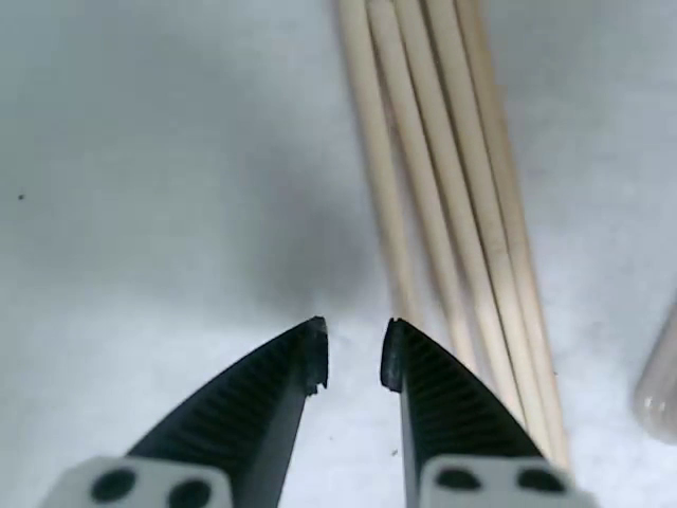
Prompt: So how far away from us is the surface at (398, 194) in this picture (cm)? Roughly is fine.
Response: Approximately 13 centimeters.

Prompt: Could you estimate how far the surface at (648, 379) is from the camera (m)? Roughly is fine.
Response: Approximately 0.16 meters.

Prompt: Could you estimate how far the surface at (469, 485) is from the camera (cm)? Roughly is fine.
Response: Approximately 7 centimeters.

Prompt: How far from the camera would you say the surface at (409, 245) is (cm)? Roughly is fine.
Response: Approximately 13 centimeters.

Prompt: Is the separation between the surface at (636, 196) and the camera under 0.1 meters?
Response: No.

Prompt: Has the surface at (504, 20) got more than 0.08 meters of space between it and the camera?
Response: Yes.

